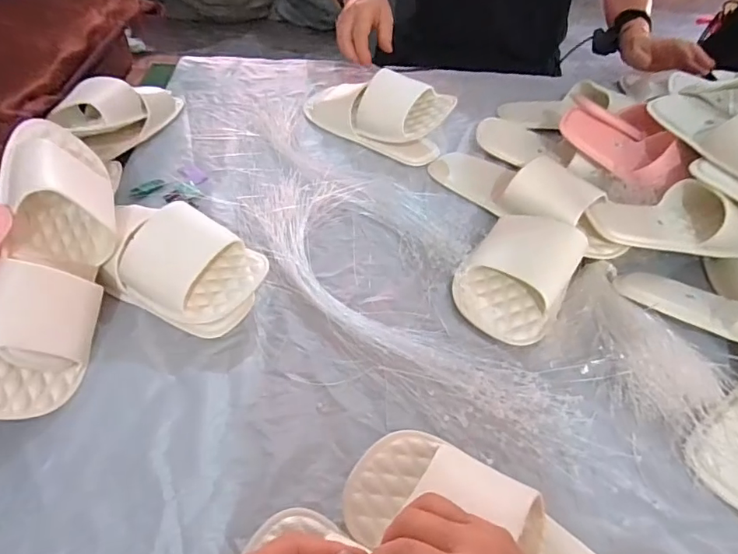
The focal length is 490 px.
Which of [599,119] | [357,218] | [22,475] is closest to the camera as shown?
[22,475]

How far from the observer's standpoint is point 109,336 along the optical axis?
466mm

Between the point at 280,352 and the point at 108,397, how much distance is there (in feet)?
0.492

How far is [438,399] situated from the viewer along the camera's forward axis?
426 mm

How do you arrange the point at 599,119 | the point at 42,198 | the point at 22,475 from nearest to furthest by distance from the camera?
the point at 22,475 → the point at 42,198 → the point at 599,119

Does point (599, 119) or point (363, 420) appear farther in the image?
point (599, 119)

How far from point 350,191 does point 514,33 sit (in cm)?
60.5

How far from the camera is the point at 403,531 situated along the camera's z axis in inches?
10.73

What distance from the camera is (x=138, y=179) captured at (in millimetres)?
621

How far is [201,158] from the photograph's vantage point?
669mm

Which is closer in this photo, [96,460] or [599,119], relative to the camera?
[96,460]

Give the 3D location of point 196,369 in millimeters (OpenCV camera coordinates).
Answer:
(-157, 85, 447)

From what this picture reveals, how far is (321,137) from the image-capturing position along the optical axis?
2.387ft

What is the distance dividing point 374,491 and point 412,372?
114 mm

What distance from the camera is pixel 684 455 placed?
0.413 m

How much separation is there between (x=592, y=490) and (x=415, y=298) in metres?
0.232

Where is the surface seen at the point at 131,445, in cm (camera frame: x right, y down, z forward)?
(-19.0, 13.5, 39.3)

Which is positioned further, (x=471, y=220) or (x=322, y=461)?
(x=471, y=220)

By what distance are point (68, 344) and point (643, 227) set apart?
23.47 inches

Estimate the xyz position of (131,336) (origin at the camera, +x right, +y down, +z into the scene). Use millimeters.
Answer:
(-225, 56, 465)

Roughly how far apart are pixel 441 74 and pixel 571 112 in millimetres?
318

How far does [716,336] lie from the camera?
17.92 inches

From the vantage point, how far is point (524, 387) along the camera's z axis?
0.434 meters
